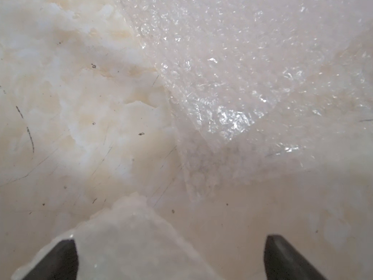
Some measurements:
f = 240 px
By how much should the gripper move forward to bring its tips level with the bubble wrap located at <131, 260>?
roughly 4.2 cm
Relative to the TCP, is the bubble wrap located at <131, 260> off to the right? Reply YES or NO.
NO
